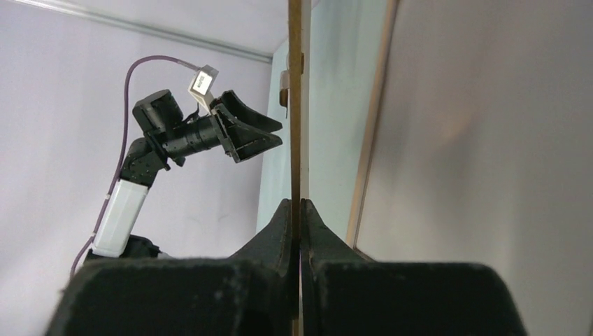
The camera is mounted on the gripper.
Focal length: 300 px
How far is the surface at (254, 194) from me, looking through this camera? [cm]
Approximately 112.7 cm.
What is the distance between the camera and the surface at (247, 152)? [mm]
The camera is 512 mm from the surface at (247, 152).
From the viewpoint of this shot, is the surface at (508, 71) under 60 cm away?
Yes.
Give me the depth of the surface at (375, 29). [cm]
Estimated at 51.3 cm.
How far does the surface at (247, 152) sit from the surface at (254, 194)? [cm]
I'd say 63.2 cm.
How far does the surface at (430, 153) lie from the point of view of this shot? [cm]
That's 37.4 cm.
